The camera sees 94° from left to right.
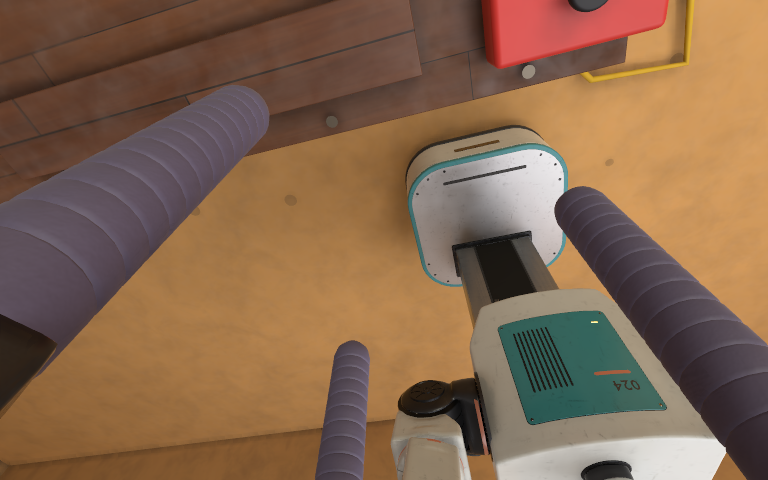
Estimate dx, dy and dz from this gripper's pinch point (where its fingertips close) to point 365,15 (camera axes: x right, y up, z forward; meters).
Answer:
(-0.024, 0.253, 0.269)

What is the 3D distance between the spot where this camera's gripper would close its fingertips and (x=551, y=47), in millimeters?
376

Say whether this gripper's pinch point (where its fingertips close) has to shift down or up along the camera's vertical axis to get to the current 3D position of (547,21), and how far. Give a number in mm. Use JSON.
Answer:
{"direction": "up", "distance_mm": 230}

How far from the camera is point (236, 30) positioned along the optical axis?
0.422 metres

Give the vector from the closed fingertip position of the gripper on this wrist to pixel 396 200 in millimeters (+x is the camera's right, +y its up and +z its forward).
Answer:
(46, 156, 1299)

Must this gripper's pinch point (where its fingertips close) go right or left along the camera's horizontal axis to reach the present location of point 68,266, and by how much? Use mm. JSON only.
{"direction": "left", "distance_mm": 40}

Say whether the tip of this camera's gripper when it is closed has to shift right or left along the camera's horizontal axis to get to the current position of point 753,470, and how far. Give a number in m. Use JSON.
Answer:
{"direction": "right", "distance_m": 0.055}

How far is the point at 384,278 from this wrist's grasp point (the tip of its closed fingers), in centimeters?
153.5

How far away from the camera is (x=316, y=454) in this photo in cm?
225.0

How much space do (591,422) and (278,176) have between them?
123.3 centimetres

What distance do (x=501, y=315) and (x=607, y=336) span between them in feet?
0.582

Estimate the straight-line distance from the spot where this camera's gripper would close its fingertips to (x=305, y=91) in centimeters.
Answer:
38.1

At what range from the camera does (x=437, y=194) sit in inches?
44.70

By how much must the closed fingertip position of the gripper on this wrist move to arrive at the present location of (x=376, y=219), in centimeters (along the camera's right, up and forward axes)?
(-3.4, 8.3, 135.0)

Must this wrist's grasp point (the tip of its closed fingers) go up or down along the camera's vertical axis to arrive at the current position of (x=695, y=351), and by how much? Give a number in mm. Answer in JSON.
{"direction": "down", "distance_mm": 23}

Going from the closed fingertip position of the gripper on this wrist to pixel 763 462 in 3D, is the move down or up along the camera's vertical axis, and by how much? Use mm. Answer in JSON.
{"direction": "down", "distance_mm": 36}

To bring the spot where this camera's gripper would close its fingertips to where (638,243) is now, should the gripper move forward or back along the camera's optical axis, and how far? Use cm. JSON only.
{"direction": "back", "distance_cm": 4.8}

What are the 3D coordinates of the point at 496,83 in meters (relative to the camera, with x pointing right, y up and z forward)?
(0.146, 0.203, 0.468)

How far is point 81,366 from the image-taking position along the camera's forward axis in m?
2.070

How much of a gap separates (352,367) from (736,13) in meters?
1.581
